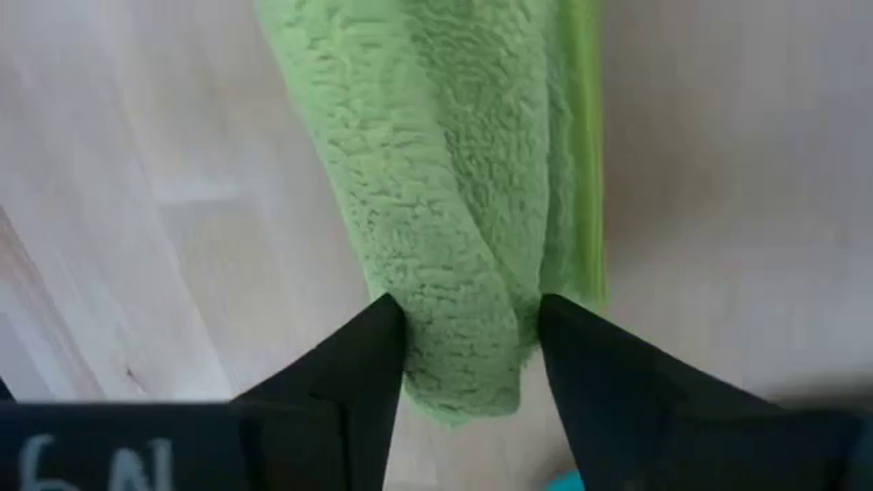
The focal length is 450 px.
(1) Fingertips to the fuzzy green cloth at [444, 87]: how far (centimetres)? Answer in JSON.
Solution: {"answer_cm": 5.5}
